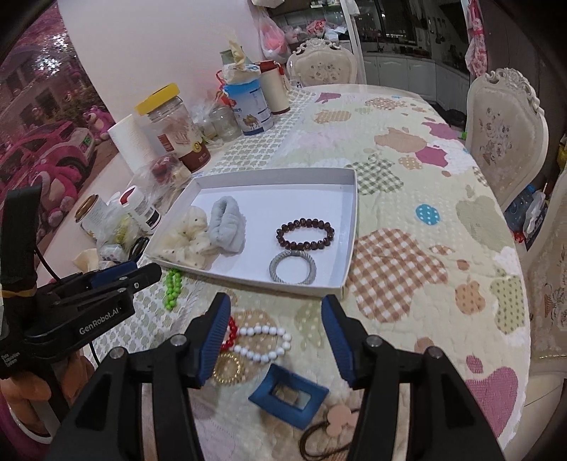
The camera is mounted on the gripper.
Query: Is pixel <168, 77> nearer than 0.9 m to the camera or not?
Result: Yes.
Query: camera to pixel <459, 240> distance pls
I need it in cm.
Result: 22.2 cm.
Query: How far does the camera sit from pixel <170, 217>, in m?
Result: 0.400 m.
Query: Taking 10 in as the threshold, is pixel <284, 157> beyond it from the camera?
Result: Yes.
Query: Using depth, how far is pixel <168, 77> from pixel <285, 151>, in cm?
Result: 51.5 cm.
